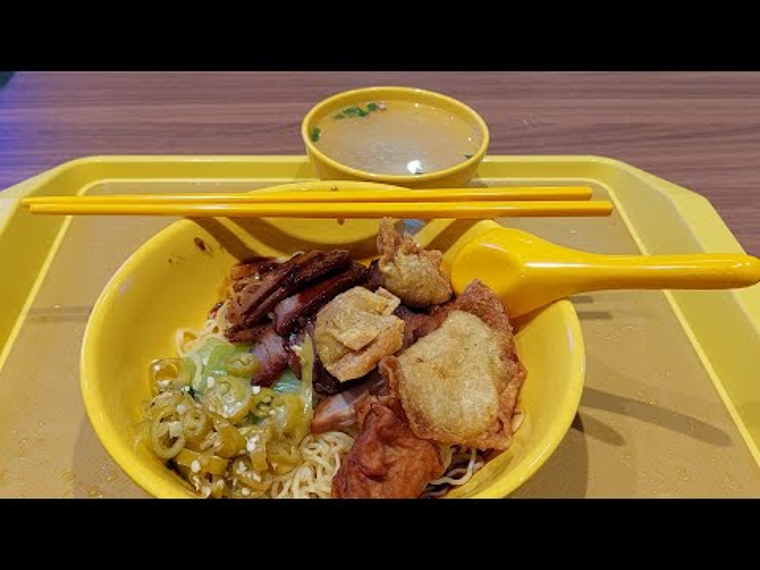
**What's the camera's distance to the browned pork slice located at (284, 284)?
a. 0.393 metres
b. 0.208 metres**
a

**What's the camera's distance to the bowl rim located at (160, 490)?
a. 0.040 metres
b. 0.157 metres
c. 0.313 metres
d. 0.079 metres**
c

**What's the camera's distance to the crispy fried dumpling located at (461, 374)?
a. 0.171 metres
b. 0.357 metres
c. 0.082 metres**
b

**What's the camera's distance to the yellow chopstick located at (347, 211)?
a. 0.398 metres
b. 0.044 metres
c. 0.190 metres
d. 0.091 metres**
a

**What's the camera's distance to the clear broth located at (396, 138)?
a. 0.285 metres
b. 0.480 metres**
b

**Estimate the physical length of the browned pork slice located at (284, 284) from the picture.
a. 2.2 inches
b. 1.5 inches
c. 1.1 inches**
a

